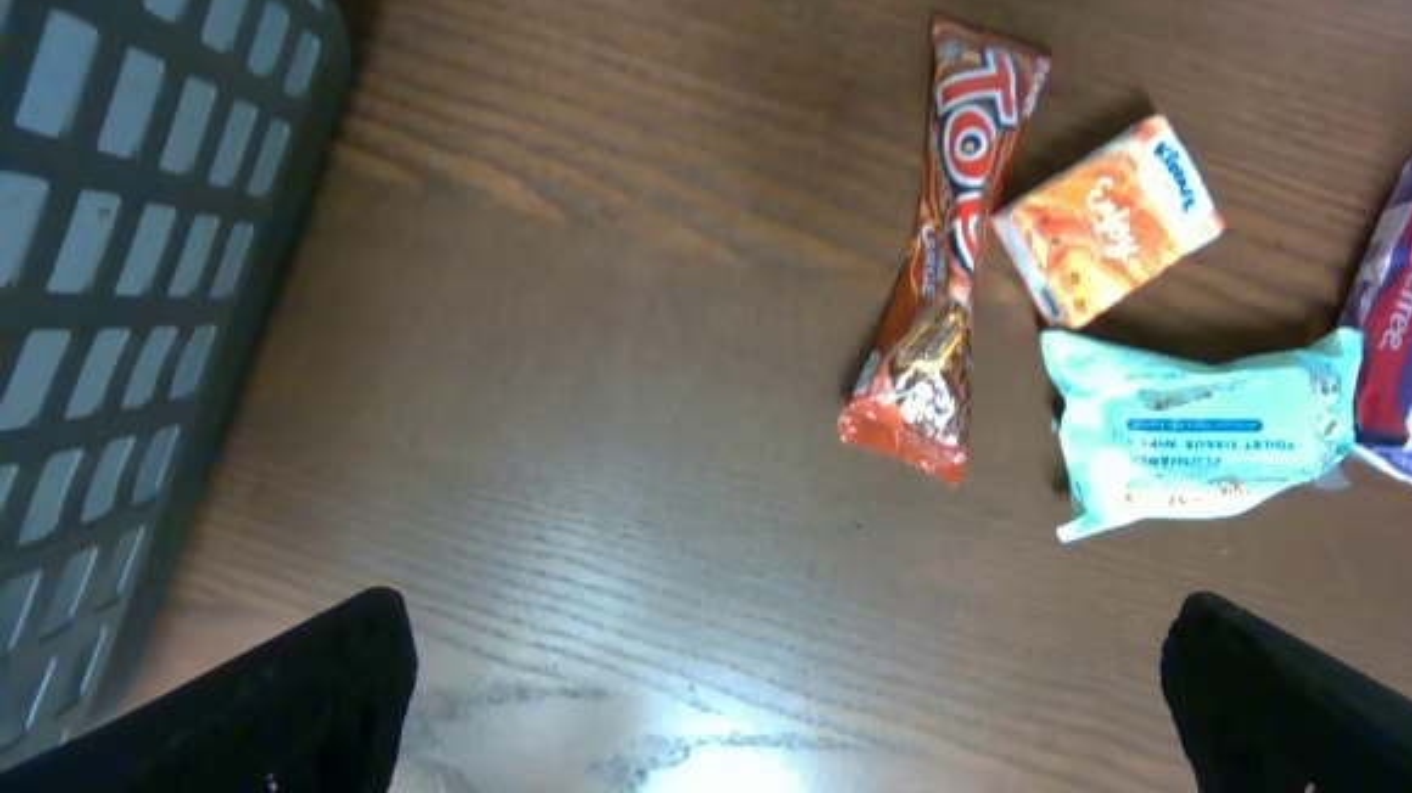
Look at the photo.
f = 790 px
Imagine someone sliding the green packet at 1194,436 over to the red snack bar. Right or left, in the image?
left

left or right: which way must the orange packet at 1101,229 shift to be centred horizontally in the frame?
left

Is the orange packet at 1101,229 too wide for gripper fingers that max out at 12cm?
no

